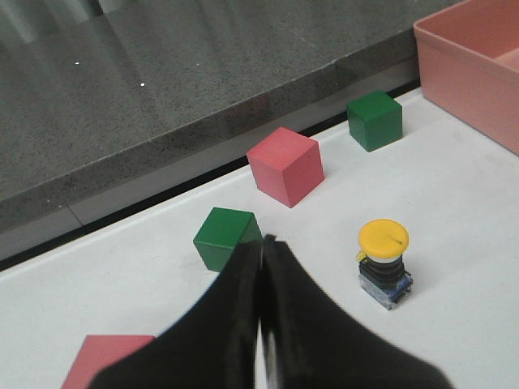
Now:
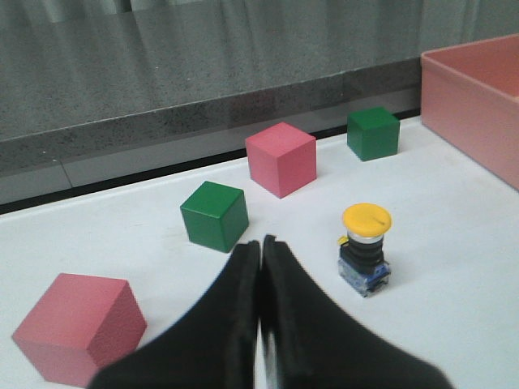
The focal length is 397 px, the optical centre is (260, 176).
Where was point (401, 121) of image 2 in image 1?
[403, 98]
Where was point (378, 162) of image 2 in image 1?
[384, 151]
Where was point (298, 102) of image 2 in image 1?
[292, 101]
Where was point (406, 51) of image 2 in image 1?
[397, 22]
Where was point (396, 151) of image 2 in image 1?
[402, 135]
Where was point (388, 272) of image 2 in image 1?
[411, 282]
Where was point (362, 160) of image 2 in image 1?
[368, 150]
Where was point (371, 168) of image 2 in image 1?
[377, 159]
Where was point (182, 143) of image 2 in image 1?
[183, 164]
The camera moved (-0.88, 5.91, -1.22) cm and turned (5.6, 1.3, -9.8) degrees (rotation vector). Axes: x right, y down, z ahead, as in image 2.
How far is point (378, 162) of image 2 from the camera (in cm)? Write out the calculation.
Match in image 1: (384, 151)
Lens distortion: small
Without the rotation = (384, 151) rotated by (-5.6, -1.3, 9.8) degrees = (373, 210)
Shift in y = 210 - 162 = 48 px
Pixels from centre = 210 - 176 = 34 px
Depth = (focal length * move down - pixels from centre * move ahead) / shift = (397 * 5.91 - 34 * (-1.22)) / 48 = (2346.27 - (-41.48)) / 48 = 2387.75 / 48 = 49.7 cm
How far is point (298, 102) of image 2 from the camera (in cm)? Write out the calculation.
Match in image 1: (292, 101)
Lens distortion: small
Without the rotation = (292, 101) rotated by (-5.6, -1.3, 9.8) degrees = (291, 146)
Shift in y = 146 - 102 = 44 px
Pixels from centre = 146 - 176 = -30 px
Depth = (focal length * move down - pixels from centre * move ahead) / shift = (397 * 5.91 - (-30) * (-1.22)) / 44 = (2346.27 - 36.6) / 44 = 2309.67 / 44 = 52.5 cm
